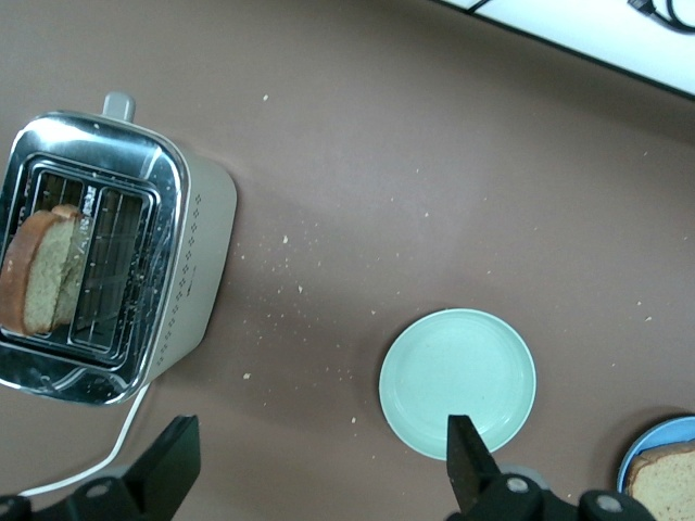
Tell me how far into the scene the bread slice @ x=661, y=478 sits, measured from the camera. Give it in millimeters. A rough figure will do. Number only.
543
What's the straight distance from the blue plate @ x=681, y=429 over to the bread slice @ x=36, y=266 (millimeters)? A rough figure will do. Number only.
748
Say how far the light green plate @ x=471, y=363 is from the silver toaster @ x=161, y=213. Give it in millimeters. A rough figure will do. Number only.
407
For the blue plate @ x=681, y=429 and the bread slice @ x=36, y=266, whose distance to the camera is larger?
blue plate
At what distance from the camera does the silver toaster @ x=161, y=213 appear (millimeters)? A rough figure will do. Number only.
351
